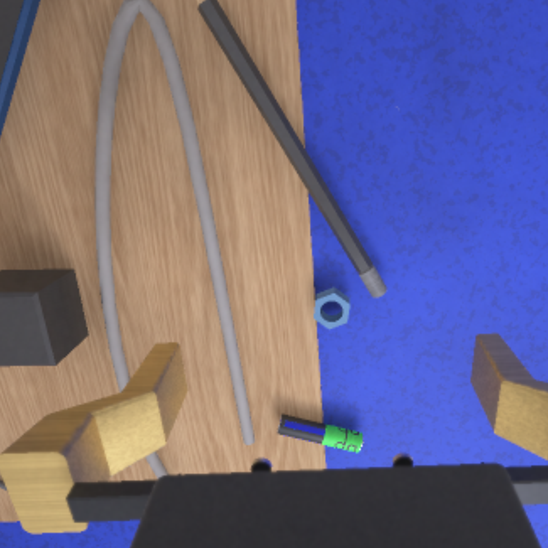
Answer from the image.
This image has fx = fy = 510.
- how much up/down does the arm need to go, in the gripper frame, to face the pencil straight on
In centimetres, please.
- Offset is 7.1 cm up.
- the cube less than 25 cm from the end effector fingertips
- Yes.
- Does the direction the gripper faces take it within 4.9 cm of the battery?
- No.
